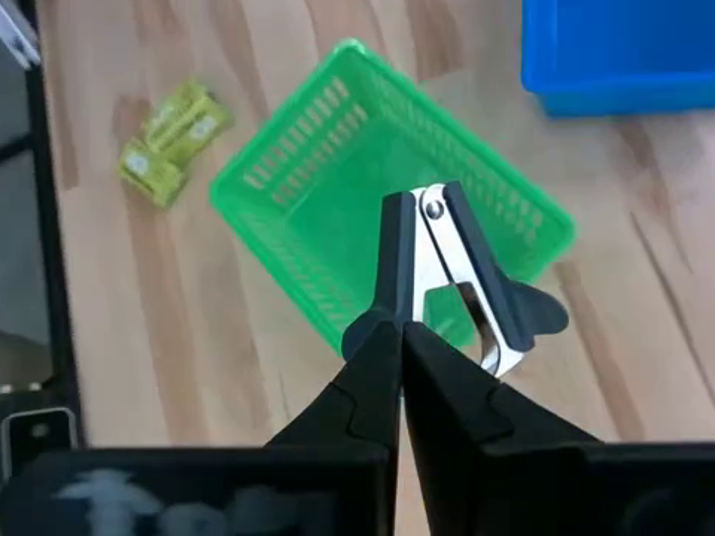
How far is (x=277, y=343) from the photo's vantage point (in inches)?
11.54

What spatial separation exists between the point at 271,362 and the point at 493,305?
0.188 metres

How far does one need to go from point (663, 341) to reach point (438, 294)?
11.0cm

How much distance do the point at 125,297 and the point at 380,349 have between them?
29.8 cm

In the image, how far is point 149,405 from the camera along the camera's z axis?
1.033 feet

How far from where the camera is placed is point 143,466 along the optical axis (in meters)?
0.033

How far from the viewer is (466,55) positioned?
28.5cm

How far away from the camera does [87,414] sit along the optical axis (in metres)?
0.330

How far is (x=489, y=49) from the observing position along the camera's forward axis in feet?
0.923

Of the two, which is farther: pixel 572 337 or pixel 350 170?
pixel 350 170

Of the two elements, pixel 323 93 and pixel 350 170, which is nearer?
pixel 323 93

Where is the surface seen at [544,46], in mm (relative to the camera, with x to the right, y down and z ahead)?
(88, -104, 225)

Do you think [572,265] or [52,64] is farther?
[52,64]

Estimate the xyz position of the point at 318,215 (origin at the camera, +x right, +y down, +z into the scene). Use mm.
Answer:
(-24, -32, 295)

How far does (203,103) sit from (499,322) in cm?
25.6

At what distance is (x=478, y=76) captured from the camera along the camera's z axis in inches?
11.04

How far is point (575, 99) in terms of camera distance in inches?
8.94

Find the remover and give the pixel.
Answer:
(464,291)
